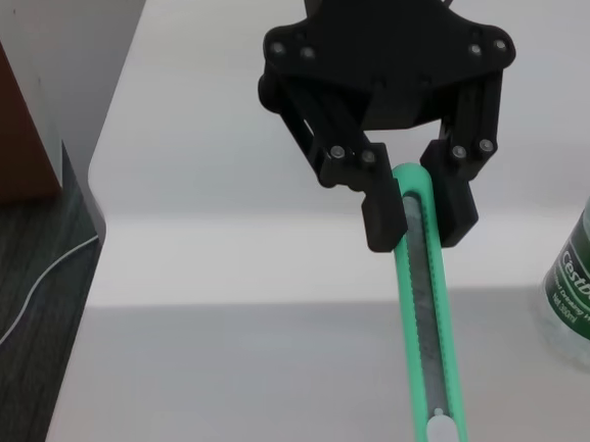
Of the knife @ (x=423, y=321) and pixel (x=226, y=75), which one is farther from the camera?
pixel (x=226, y=75)
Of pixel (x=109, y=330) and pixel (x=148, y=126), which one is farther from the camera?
pixel (x=148, y=126)
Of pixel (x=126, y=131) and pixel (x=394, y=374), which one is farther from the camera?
pixel (x=126, y=131)
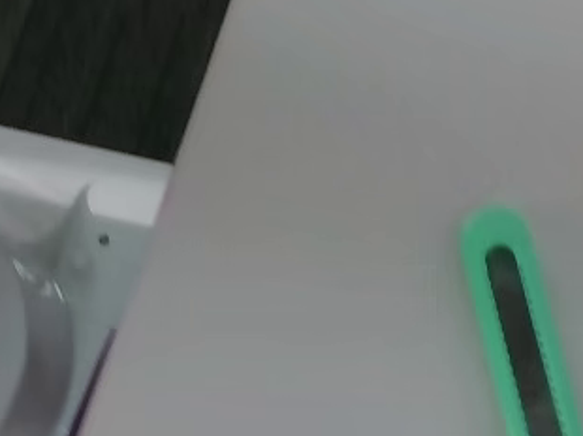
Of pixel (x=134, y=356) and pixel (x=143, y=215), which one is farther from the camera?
pixel (x=143, y=215)
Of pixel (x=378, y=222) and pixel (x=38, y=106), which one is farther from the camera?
pixel (x=38, y=106)
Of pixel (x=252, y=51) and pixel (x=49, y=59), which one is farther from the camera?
pixel (x=49, y=59)
